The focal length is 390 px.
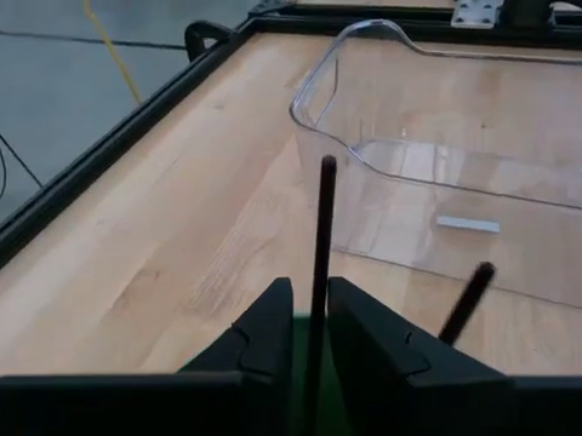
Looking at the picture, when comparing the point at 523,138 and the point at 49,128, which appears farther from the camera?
the point at 49,128

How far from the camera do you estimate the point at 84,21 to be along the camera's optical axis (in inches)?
134.01

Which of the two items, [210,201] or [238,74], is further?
[238,74]

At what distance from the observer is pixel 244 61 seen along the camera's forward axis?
1.793ft

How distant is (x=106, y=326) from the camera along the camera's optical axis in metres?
0.260

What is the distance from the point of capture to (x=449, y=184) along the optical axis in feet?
1.120

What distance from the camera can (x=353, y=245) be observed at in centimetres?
29.9

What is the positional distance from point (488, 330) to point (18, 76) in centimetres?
338.2

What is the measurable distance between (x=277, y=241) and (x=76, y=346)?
157 mm

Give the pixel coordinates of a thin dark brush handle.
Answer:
(324,230)

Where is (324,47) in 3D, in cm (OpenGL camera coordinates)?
(4.6, 24.1, -56.0)

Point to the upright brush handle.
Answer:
[318,317]

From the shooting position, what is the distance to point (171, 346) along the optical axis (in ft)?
0.811

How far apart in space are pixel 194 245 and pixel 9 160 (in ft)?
7.247

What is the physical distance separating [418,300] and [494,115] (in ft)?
0.817

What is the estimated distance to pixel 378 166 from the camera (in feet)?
1.201

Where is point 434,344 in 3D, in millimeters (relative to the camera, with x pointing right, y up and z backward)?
(25, -22, -69)

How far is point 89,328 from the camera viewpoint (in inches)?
10.20

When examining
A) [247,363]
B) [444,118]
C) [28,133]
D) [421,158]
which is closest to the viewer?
[247,363]
